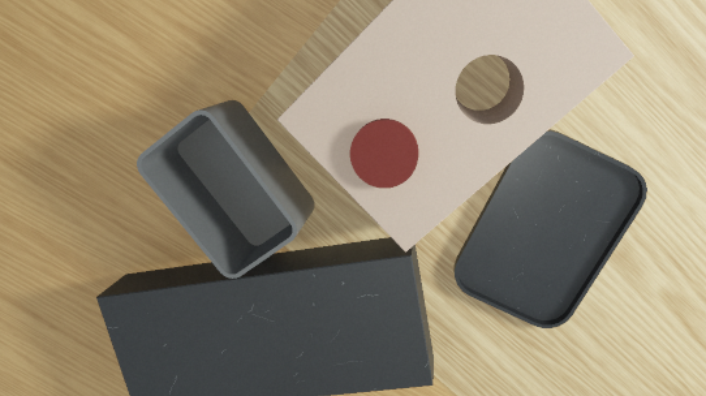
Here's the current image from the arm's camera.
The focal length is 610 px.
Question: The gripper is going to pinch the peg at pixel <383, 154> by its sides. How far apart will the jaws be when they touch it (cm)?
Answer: 4

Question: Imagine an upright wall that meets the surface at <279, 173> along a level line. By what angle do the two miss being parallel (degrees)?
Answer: 0

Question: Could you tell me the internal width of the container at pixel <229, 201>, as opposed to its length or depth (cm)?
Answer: 6

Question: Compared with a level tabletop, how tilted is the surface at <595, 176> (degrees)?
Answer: 0

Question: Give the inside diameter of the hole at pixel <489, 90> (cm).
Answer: 4

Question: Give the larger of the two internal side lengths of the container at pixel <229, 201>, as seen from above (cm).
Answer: 10

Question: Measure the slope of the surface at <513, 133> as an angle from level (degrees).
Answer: 0

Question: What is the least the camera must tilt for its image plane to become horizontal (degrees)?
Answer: 16

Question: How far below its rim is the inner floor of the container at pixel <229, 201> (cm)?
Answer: 6

